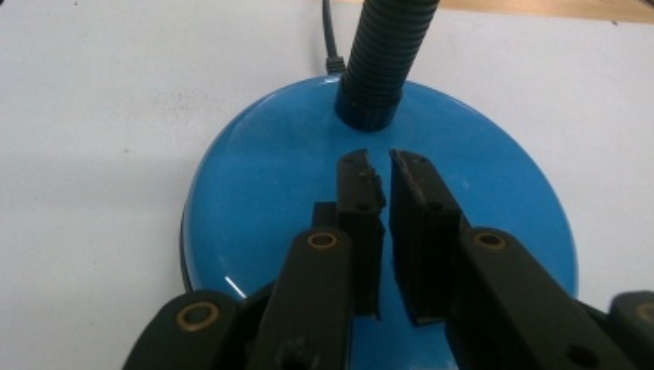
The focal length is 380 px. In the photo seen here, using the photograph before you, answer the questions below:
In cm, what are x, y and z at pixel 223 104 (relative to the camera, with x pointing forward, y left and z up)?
(18.4, 4.9, 3.9)

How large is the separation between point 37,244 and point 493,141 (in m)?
0.17

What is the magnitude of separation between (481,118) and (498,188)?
0.04 meters

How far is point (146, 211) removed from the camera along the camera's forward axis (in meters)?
0.14

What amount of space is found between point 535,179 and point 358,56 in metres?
0.08

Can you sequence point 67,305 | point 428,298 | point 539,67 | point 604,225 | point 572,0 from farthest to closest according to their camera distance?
1. point 572,0
2. point 539,67
3. point 604,225
4. point 67,305
5. point 428,298

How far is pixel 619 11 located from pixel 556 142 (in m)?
0.26

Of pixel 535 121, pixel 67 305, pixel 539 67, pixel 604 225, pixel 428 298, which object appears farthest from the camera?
pixel 539 67

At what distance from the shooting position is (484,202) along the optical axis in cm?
13.4

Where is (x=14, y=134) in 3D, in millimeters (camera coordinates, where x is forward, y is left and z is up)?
(159, 127, 21)

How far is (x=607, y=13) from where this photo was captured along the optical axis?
1.115 ft

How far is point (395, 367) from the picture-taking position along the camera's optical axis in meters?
0.10

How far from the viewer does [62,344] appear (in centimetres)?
11.6

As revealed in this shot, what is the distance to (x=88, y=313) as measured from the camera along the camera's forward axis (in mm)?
122

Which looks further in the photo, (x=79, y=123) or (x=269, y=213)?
(x=79, y=123)

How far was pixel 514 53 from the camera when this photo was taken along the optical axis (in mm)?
242

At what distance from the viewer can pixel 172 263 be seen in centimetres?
13.4

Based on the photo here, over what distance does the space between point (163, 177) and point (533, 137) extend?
0.18 metres

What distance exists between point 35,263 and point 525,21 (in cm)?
31.5

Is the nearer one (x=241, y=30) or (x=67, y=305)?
(x=67, y=305)

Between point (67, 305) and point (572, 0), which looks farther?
point (572, 0)

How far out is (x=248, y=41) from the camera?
0.22 metres

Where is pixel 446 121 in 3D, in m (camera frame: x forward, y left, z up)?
(0.157, -0.050, 0.026)
